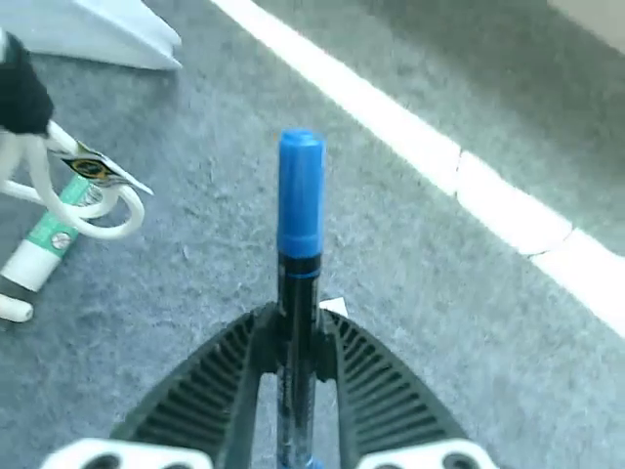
<question>Does the point at (x=86, y=312) appear closer to the camera than the point at (x=184, y=129) in this picture? Return a boolean.</question>
<answer>True</answer>
<question>From the camera, how far is the point at (x=560, y=371) (cm)? No need to be exact. Spell it out.</question>
<answer>Twenty-eight centimetres.</answer>
<question>Out of the point at (x=125, y=237) and the point at (x=301, y=21), which is closer in?</question>
<answer>The point at (x=125, y=237).</answer>
<question>What's the camera's distance to the point at (x=534, y=376) (cm)? No need to be exact. Spell it out.</question>
<answer>Twenty-seven centimetres.</answer>
<question>If I'm looking through this camera, how far away is the point at (x=384, y=146) (cm)? No need to be exact. Spell it out.</question>
<answer>Thirty-one centimetres.</answer>
<question>Using depth, how far is the point at (x=384, y=146) from the point at (x=86, y=312) (cm)? No need to be exact. Spell it out.</question>
<answer>Twenty-one centimetres.</answer>
<question>distance the point at (x=560, y=371) and the point at (x=301, y=21)
Use cm. No need to be exact. Spell it out.</question>
<answer>Thirty centimetres.</answer>
<question>Calculate the distance from the point at (x=125, y=237) to the point at (x=184, y=129). Use cm. No need to be exact. Spell it out.</question>
<answer>Eight centimetres.</answer>
